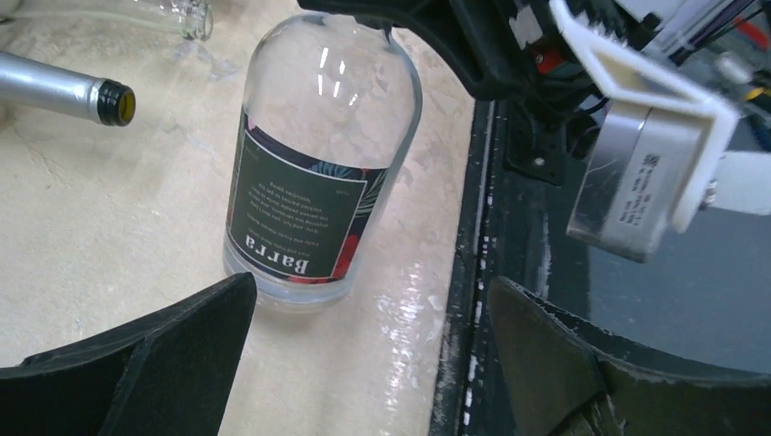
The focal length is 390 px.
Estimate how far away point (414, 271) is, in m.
0.33
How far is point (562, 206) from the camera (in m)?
0.41
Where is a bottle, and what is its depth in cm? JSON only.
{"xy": [333, 95], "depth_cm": 17.5}
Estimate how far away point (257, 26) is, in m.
0.39
